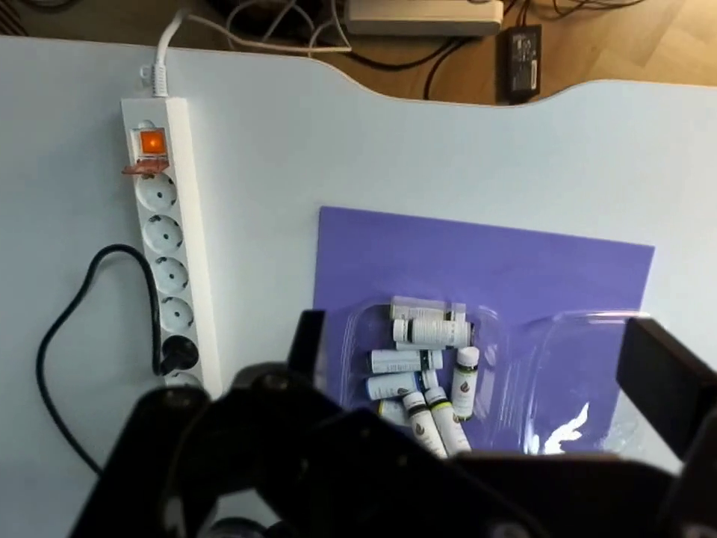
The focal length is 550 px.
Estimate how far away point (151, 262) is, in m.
0.544
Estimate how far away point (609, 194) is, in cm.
51.6
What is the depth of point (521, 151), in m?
0.514
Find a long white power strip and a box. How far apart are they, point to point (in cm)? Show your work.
Long white power strip: at (165, 246), depth ≈ 54.5 cm
Box: at (503, 365), depth ≈ 57.6 cm
Difference in the image plane ≈ 36.4 cm
Depth difference = 57.6 − 54.5 = 3.1 cm
Total distance = √(difference in the image plane² + depth difference²) = √(36.4² + 3.1²) = 36.5 cm
